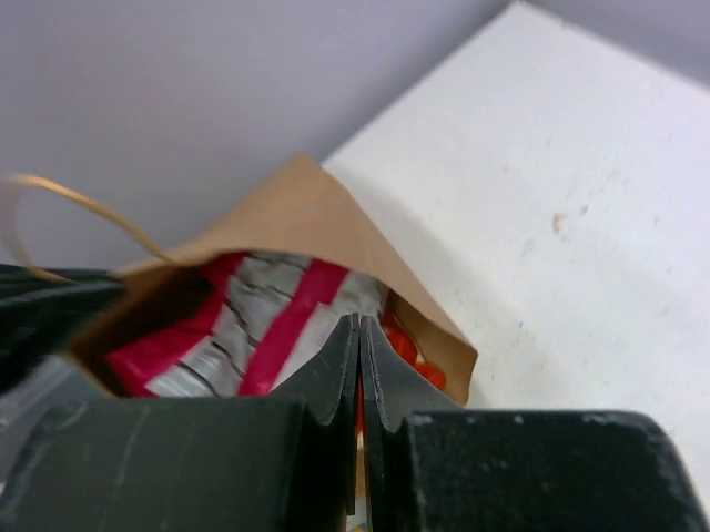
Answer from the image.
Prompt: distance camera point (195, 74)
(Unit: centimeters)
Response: 48.6

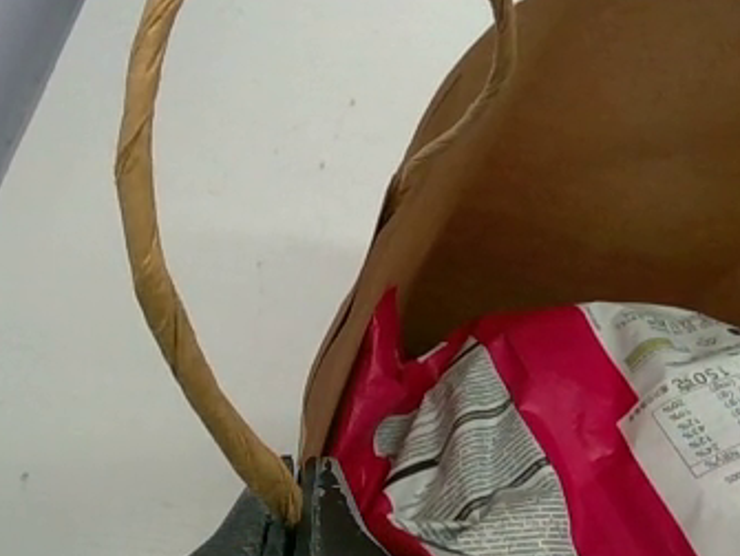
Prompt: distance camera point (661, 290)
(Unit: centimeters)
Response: 33.3

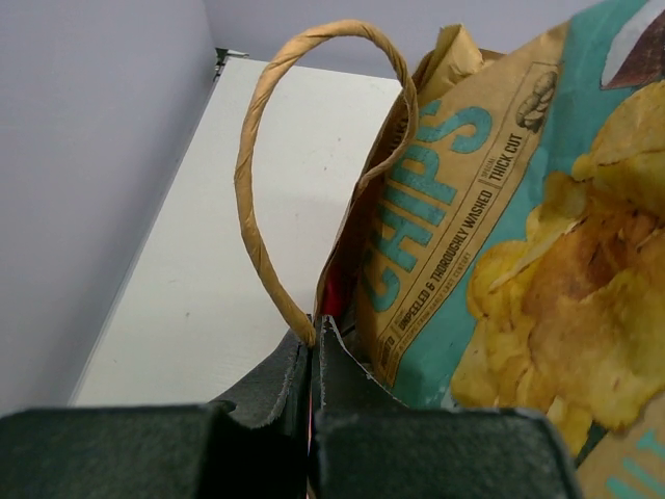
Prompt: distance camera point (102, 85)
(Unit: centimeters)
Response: 43.7

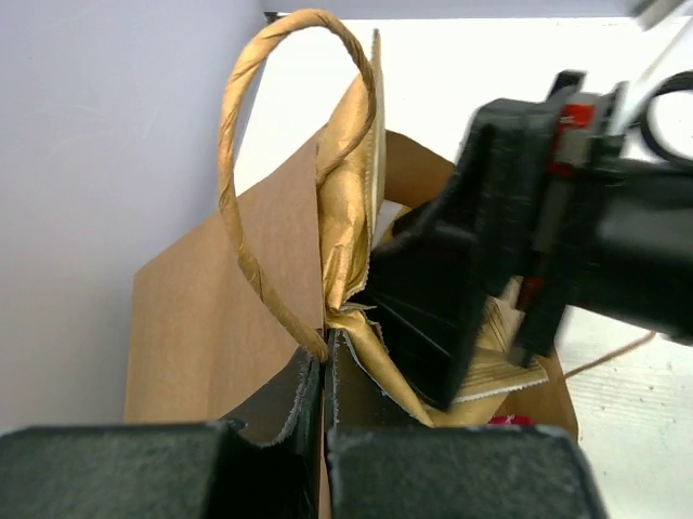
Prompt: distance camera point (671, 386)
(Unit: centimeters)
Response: 39.4

